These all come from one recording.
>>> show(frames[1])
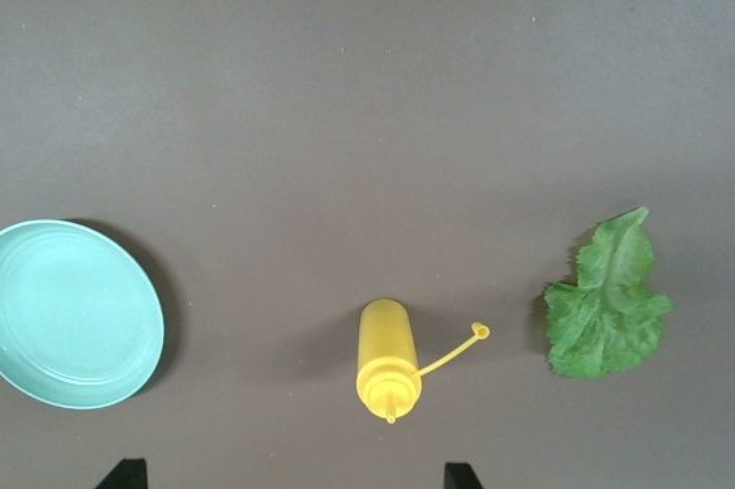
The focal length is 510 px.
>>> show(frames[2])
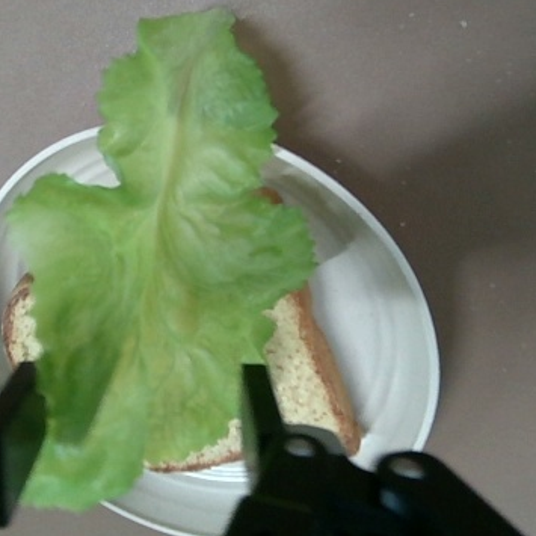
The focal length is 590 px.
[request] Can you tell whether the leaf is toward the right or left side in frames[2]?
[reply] Left.
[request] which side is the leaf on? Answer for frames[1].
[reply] Right.
